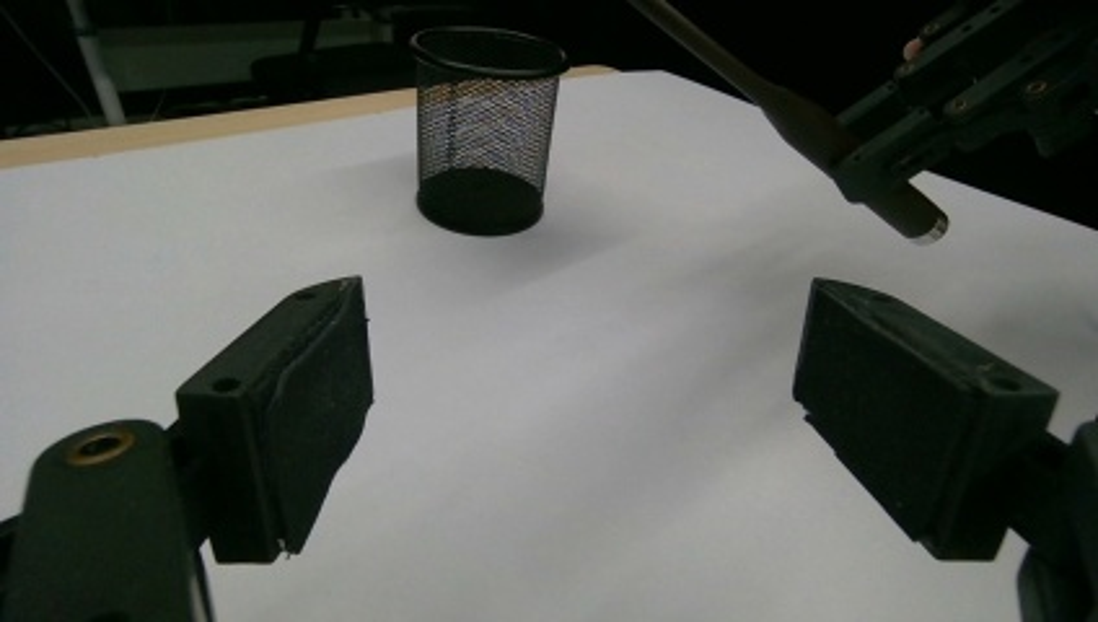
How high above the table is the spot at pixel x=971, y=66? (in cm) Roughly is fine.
14 centimetres
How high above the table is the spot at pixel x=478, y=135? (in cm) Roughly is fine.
6 centimetres
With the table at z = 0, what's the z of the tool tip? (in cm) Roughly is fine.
11 centimetres
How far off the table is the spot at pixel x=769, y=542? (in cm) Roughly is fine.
0 centimetres
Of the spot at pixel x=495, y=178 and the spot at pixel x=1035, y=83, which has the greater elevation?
the spot at pixel x=1035, y=83
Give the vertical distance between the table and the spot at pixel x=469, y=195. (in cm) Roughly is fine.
3 centimetres
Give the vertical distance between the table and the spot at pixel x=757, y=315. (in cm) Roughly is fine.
0 centimetres
